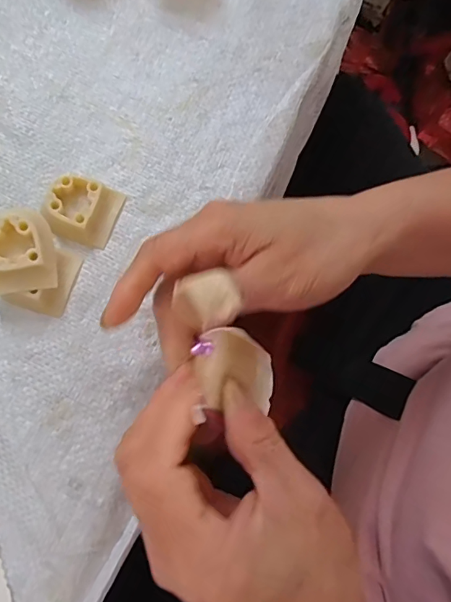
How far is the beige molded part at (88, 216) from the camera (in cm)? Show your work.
Endpoints: (46, 196), (114, 225)
True size ≈ 4.3 cm
Size in pixels = √((114 - 46)² + (225 - 196)²) = 74 px
Focal length ≈ 460 px
Depth = focal length · true size / size in pixels = 460 · 4.3 / 74 = 26.7 cm
